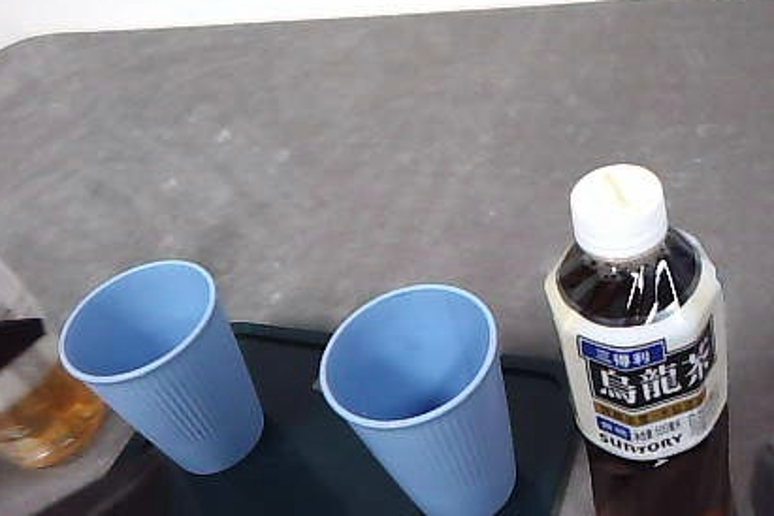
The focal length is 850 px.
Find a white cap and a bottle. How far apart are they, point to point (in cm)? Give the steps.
White cap: at (618, 204), depth ≈ 27.6 cm
Bottle: at (635, 289), depth ≈ 28.5 cm
Gap in the image plane ≈ 2.9 cm
Depth gap = 28.5 - 27.6 = 0.9 cm
Total distance = √(gap in the image plane² + depth gap²) = √(2.9² + 0.9²) = 3.0 cm
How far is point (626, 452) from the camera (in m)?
0.330
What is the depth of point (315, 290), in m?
0.586
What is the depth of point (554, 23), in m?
0.765
